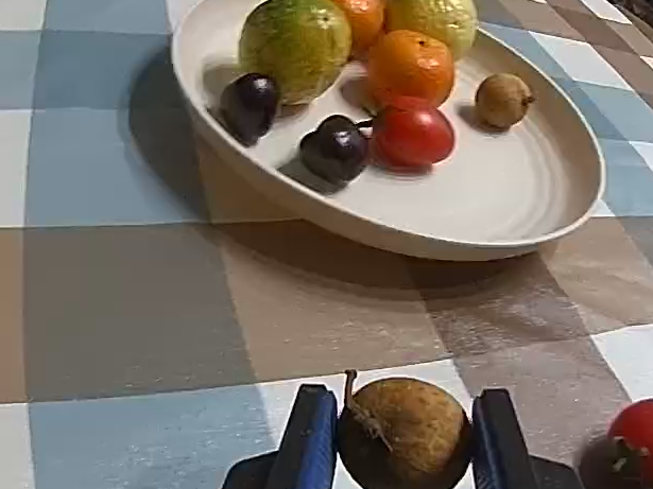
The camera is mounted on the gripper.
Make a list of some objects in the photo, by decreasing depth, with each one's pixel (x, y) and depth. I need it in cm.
1. orange tangerine: [400, 64]; 28.2 cm
2. red cherry tomato: [408, 133]; 25.7 cm
3. dark purple grape: [337, 151]; 23.6 cm
4. dark purple grape: [250, 103]; 23.4 cm

